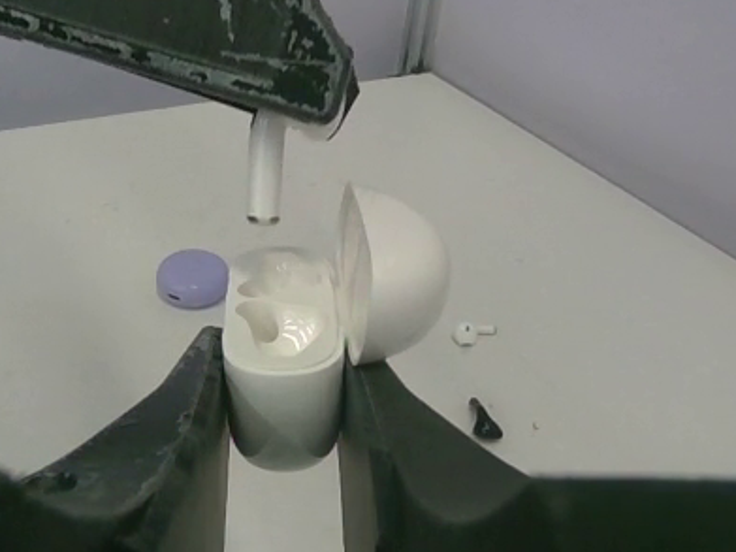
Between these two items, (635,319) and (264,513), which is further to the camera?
(635,319)

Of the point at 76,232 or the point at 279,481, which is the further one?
the point at 76,232

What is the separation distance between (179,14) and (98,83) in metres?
0.703

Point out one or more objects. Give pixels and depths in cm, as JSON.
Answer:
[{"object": "lavender case", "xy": [192, 277], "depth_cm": 48.0}, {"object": "black earbud", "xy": [488, 419], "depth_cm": 43.0}, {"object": "open white charging case", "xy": [288, 349], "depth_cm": 12.1}]

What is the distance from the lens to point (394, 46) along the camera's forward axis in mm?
938

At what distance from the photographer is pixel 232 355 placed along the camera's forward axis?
118 mm

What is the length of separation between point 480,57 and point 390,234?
79.0 cm

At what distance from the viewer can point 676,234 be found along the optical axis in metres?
0.656

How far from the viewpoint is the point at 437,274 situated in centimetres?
12.5

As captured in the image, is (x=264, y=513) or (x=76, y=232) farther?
(x=76, y=232)

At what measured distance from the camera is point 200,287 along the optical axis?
476 millimetres

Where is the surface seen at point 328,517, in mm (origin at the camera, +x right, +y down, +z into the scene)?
(-20, 121, 370)

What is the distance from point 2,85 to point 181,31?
2.253 feet

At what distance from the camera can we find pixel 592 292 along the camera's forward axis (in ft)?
1.855

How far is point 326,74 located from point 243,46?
0.014 m

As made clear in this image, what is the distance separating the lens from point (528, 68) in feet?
2.646

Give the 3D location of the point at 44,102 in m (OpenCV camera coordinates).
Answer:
(-0.337, -0.181, 0.729)

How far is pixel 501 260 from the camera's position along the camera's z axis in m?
0.584
